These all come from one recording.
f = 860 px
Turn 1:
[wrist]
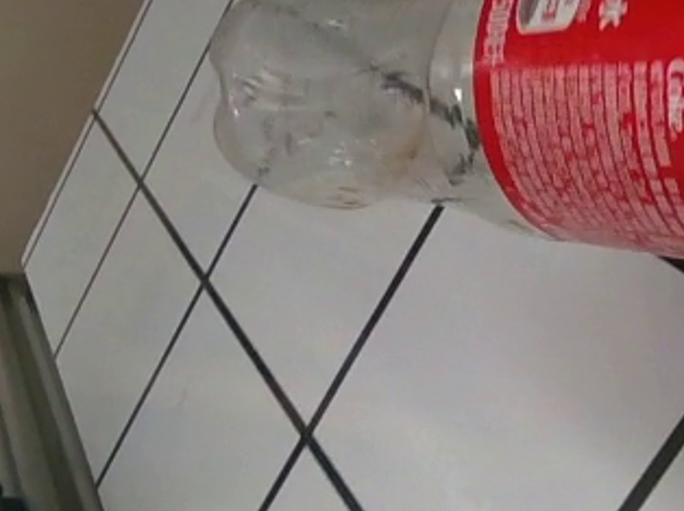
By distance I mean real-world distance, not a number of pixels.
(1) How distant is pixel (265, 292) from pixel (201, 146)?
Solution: I'd say 10.1 cm.
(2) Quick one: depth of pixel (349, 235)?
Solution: Approximately 26.6 cm.
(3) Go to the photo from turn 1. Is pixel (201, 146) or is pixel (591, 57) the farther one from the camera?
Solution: I think pixel (201, 146).
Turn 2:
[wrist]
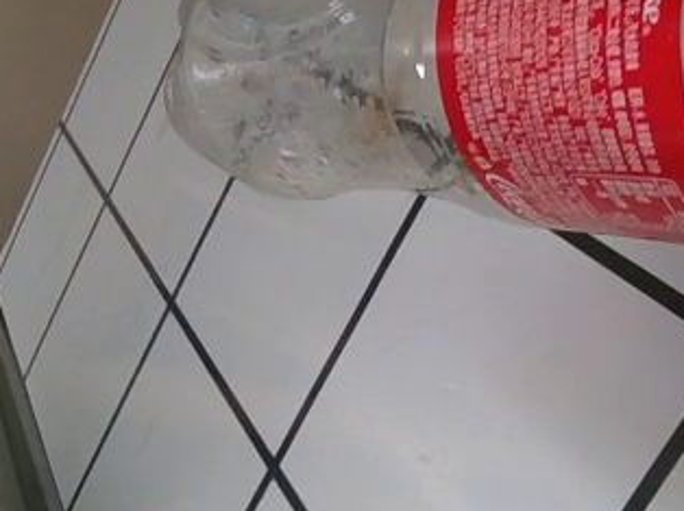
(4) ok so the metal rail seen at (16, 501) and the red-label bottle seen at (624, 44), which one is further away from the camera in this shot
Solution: I'd go with the metal rail.
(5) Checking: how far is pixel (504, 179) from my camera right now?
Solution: It's about 13.1 cm away.
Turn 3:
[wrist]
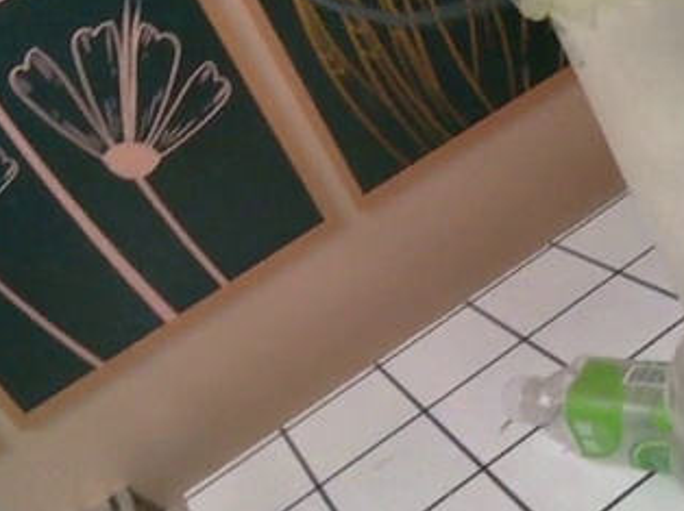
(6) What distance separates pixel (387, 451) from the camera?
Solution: 64.9 cm from the camera.
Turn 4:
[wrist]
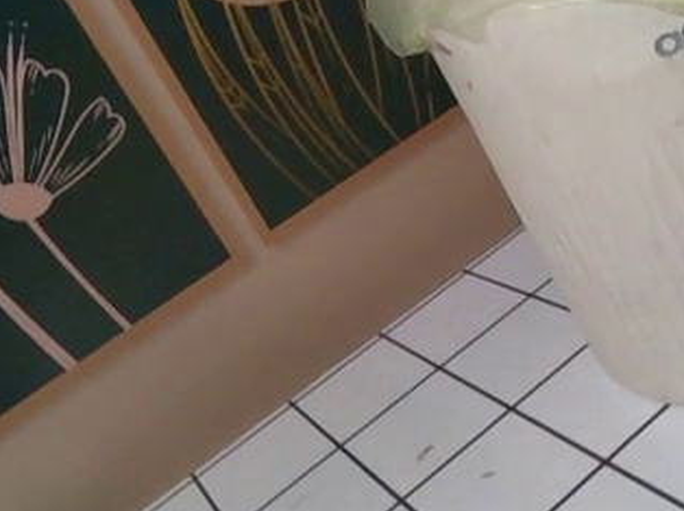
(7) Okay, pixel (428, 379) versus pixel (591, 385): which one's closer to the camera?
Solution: It looks like pixel (591, 385) is nearer.
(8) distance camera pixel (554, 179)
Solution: Depth: 44.7 cm.
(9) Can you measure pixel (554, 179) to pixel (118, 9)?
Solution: Approximately 42.3 cm.
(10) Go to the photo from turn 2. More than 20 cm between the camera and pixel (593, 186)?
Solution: nope
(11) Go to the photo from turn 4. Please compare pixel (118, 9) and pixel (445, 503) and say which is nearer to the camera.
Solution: That's pixel (445, 503).
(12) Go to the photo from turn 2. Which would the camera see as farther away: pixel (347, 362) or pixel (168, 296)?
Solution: That would be pixel (168, 296).
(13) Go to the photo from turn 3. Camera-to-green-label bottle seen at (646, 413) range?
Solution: Around 46.5 cm.
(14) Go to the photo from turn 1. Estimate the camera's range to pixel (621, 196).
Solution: The camera is 12.0 cm from pixel (621, 196).
